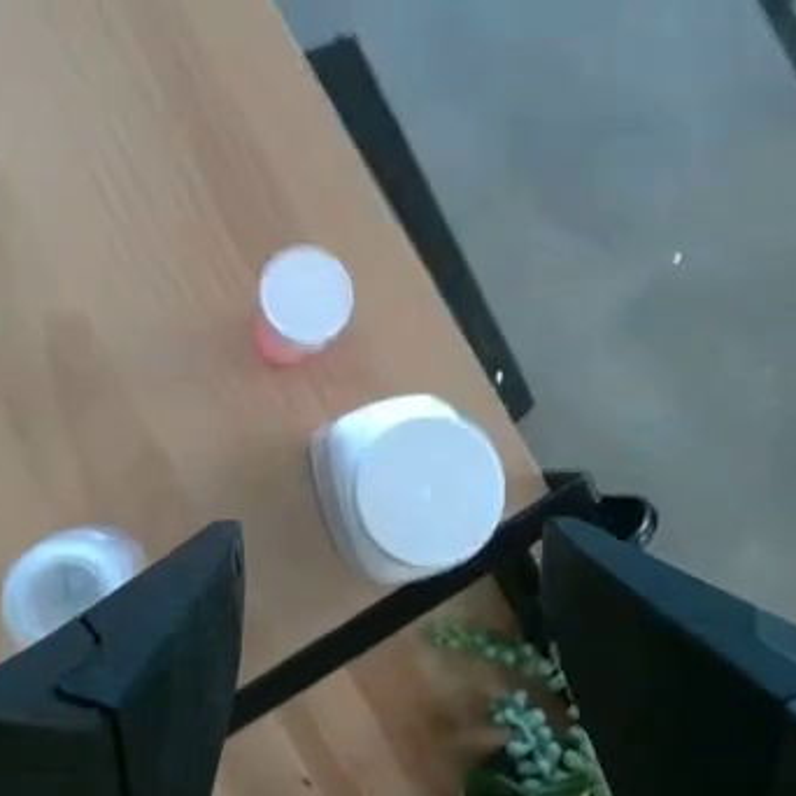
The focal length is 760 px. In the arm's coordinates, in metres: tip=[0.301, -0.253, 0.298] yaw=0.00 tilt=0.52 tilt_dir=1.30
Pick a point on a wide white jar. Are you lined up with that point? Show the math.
Wide white jar: pixel (406, 487)
Where the gripper would land: (295, 532)
Offset right in the picture ≈ 0.018 m
Offset up in the picture ≈ 0.012 m
Picture right, in the arm's axes = (cos(yaw), sin(yaw)) = (cos(0.00), sin(0.00)) = (1.000, 0.000)
Picture up, in the arm's axes = (-sin(yaw), cos(yaw)) = (0.000, 1.000)
Move = offset right × picture right + offset up × picture up = 0.018 × (1.000, 0.000) + 0.012 × (0.000, 1.000) = (0.018, 0.012) m
New position = tip + move = (0.301, -0.253) + (0.018, 0.012) = (0.319, -0.241) m
Distance to move = √(0.018² + 0.012²) = 0.022 m
Lined up (within 0.02 m)? 0.022 ≥ 0.02, so no
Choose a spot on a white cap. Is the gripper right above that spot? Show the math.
White cap: pixel (301, 303)
Where the gripper would land: (295, 532)
Offset right in the picture ≈ -0.006 m
Offset up in the picture ≈ 0.063 m
Picture right, in the arm's axes = (cos(yaw), sin(yaw)) = (cos(0.00), sin(0.00)) = (1.000, 0.000)
Picture up, in the arm's axes = (-sin(yaw), cos(yaw)) = (0.000, 1.000)
Move = offset right × picture right + offset up × picture up = -0.006 × (1.000, 0.000) + 0.063 × (0.000, 1.000) = (-0.006, 0.063) m
New position = tip + move = (0.301, -0.253) + (-0.006, 0.063) = (0.295, -0.190) m
Distance to move = √((-0.006)² + 0.063²) = 0.063 m
Lined up (within 0.02 m)? 0.063 ≥ 0.02, so no
